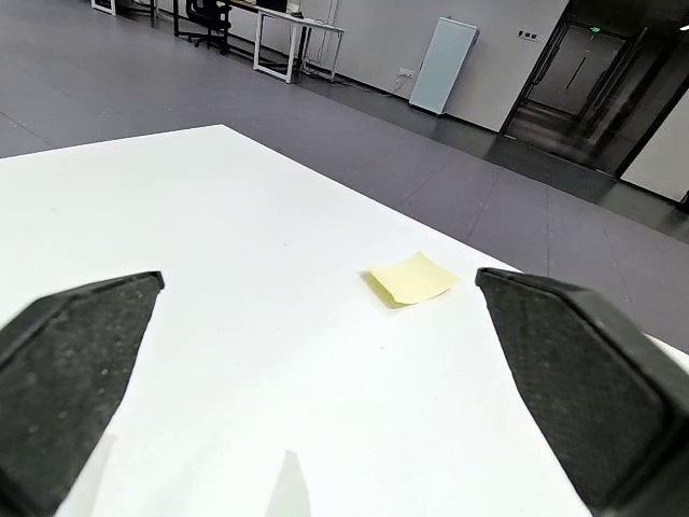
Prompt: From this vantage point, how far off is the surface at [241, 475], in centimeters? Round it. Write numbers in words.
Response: Sixteen centimetres.

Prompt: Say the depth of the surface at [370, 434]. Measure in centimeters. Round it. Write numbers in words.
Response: Nineteen centimetres.

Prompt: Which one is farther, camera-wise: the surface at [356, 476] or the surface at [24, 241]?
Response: The surface at [24, 241].

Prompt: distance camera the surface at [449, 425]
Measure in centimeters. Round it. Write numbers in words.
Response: Twenty-one centimetres.

